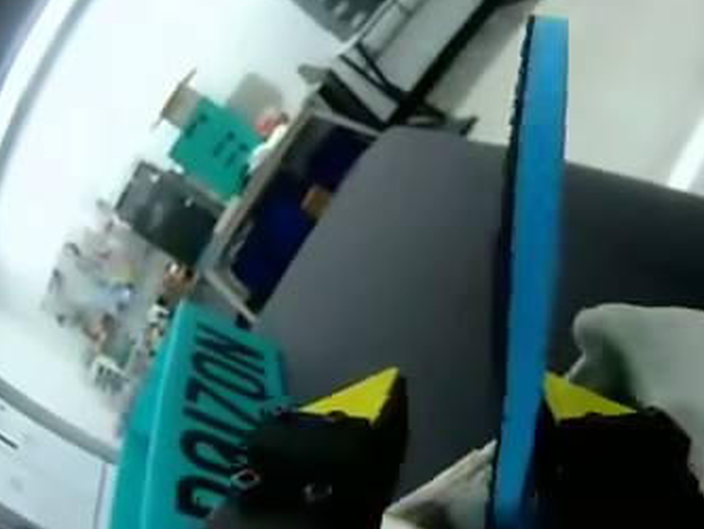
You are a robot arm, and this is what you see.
Query: Where along the depth axis is the spot at pixel (326, 267), counting from the camera?
A) 1.37 m B) 0.66 m
Result: B
Query: Is the spot at pixel (320, 98) out past 4.6 m from the camera?
A) Yes B) No
Result: B
Query: What's the depth to the spot at pixel (356, 24)?
A) 1.09 m B) 2.32 m
Result: B
Query: The spot at pixel (127, 49) — depth?
A) 1.26 m B) 2.52 m C) 0.32 m D) 0.63 m
Result: B
